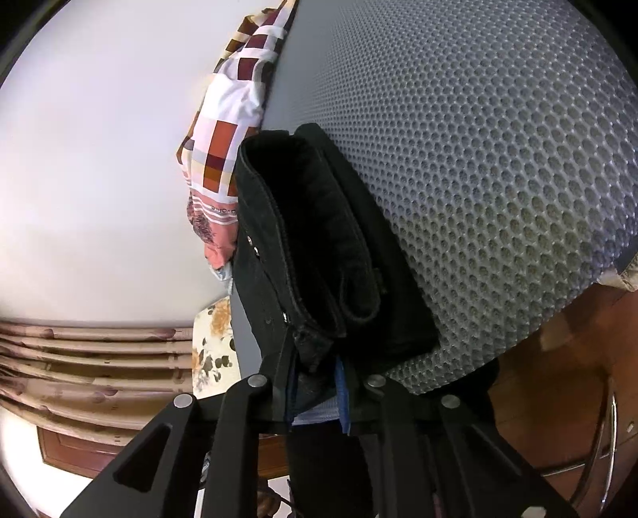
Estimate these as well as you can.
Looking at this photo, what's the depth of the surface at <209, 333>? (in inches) The camera is 39.5 inches from the surface at <209, 333>.
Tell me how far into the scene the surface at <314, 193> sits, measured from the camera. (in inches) Looks like 5.7 inches.
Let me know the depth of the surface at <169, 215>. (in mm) 711 millimetres.
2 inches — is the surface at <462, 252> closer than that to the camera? no
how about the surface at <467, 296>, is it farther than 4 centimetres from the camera yes
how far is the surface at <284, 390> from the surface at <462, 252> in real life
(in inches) Around 3.4 inches.
